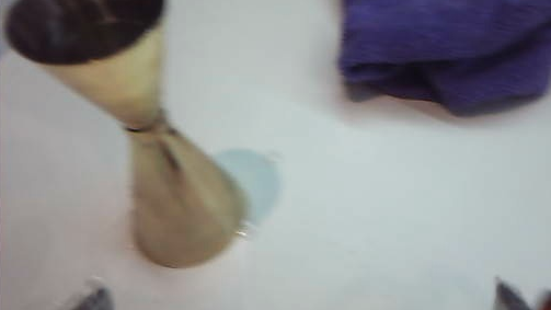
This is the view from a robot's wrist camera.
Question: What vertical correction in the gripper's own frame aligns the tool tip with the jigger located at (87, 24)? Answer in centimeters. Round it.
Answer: 2 cm up

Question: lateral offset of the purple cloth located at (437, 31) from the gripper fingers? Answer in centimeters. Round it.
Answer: 5 cm to the right

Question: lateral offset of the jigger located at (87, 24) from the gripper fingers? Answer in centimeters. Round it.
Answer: 7 cm to the left

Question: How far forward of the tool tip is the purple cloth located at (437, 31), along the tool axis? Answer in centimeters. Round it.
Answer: 18 cm

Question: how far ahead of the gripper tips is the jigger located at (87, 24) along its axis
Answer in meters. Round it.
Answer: 0.08 m

